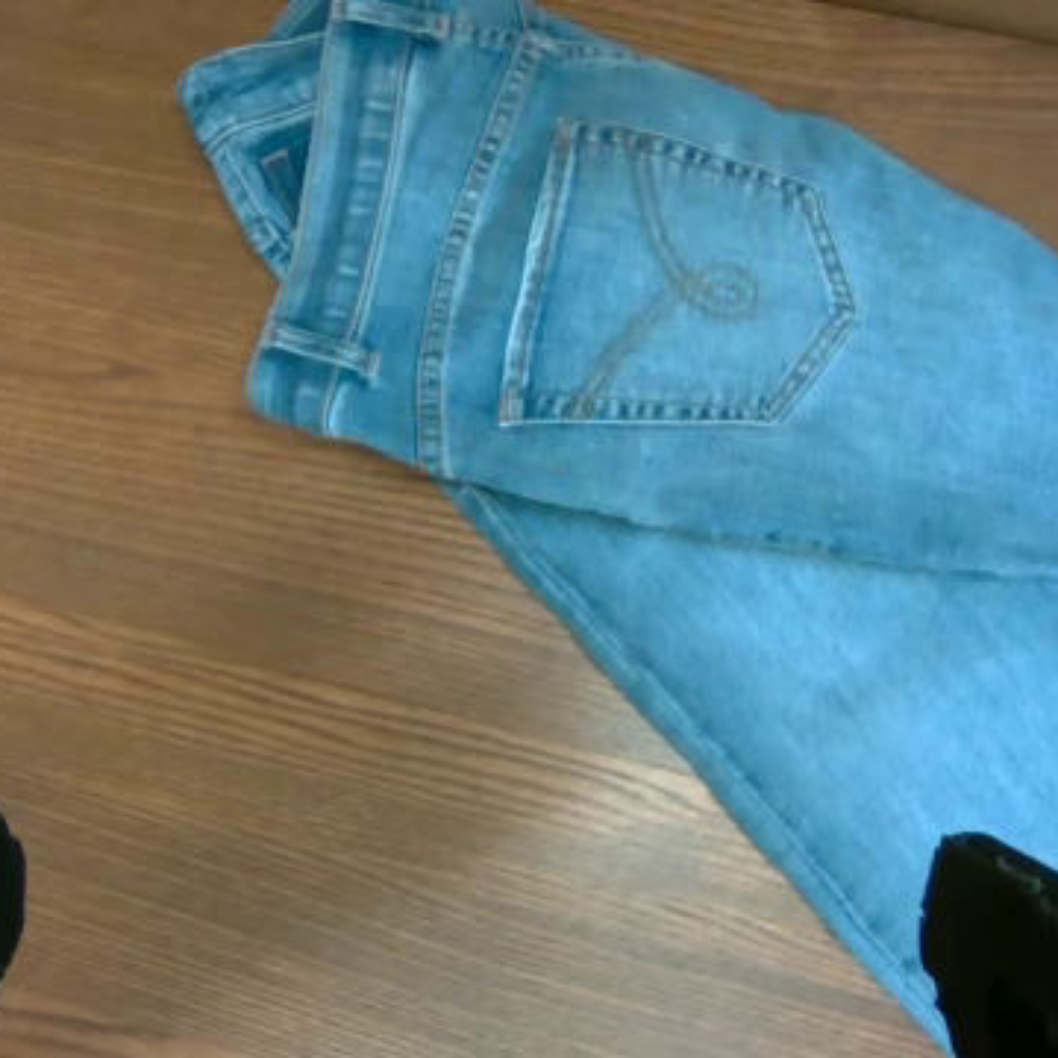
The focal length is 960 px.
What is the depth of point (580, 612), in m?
0.426
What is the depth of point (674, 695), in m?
0.419
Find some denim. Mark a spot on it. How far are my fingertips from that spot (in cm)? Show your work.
Where the fingertips would meet: pixel (469, 868), depth: about 9.5 cm
Denim: pixel (871, 474), depth: about 40.9 cm
Forward = object depth - fingertip depth = 40.9 - 9.5 = 31.4 cm
Right of the fingertips: about 16.9 cm
Down from the fingertips: about -5.8 cm
Total distance = sqrt(forward^2 + right^2 + down^2) = sqrt(31.4^2 + 16.9^2 + (-5.8)^2) = 36.1 cm
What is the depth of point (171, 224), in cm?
46.7
